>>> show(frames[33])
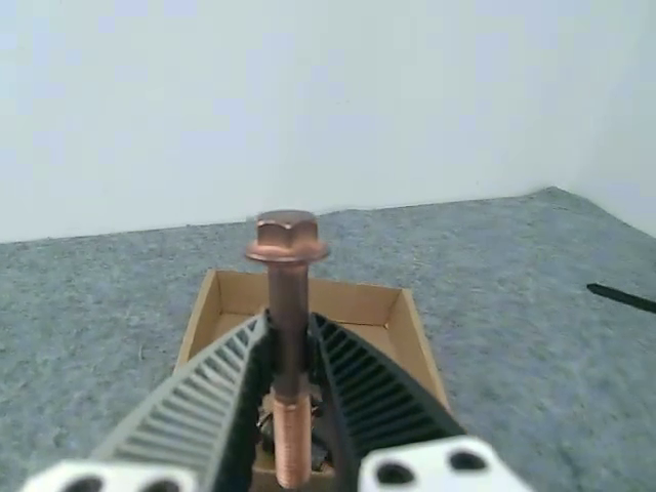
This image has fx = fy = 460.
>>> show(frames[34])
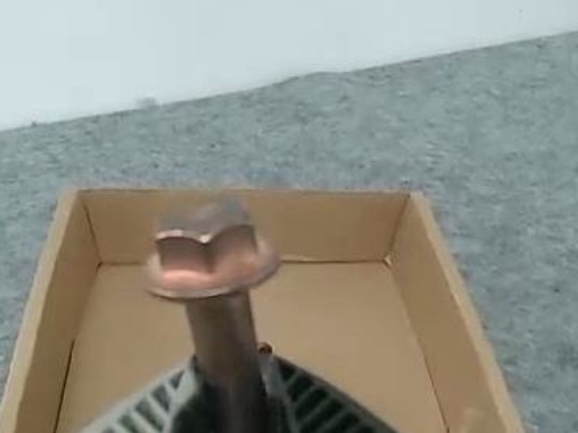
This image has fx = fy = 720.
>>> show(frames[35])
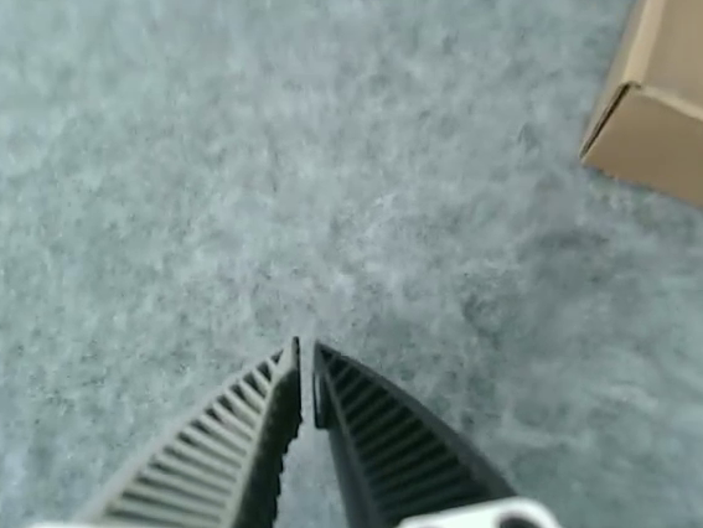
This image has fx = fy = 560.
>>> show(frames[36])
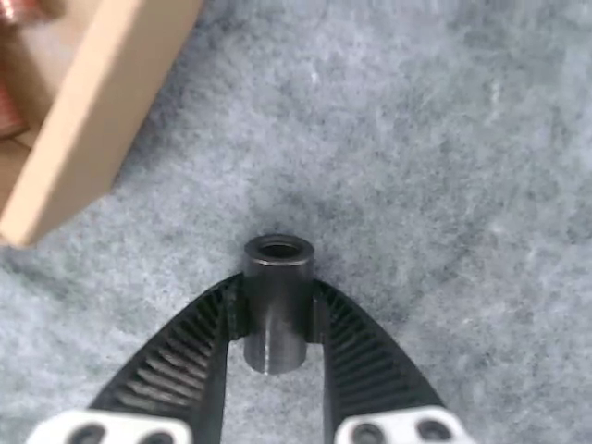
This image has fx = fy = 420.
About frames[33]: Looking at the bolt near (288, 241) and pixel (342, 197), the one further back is pixel (342, 197).
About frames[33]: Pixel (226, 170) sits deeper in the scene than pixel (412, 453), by 489 millimeters.
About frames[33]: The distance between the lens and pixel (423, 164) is 678 millimeters.
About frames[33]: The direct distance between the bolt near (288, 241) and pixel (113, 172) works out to 466 millimeters.
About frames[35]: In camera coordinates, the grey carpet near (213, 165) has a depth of 193 millimeters.
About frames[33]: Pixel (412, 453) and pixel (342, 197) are 586 millimeters apart.
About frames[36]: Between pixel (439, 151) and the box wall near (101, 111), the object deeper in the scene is pixel (439, 151).
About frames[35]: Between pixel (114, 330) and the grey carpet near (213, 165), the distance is 63 millimeters.
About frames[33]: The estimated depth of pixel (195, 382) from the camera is 94 millimeters.
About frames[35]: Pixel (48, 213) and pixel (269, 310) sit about 85 millimeters from each other.
